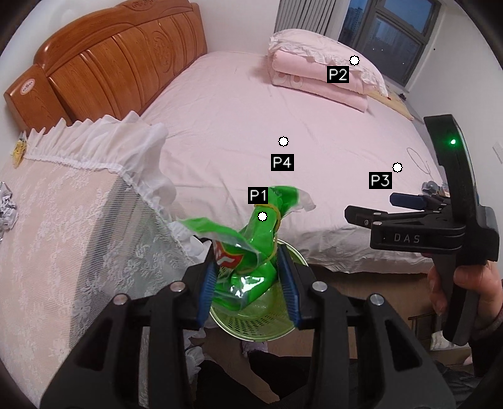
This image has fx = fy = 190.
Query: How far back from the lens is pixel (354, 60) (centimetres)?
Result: 74.7
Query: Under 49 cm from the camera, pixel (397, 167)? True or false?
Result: false
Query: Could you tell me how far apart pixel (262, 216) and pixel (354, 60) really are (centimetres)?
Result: 120.5
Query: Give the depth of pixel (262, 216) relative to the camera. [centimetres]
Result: 12.0
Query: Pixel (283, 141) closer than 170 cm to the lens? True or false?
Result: true
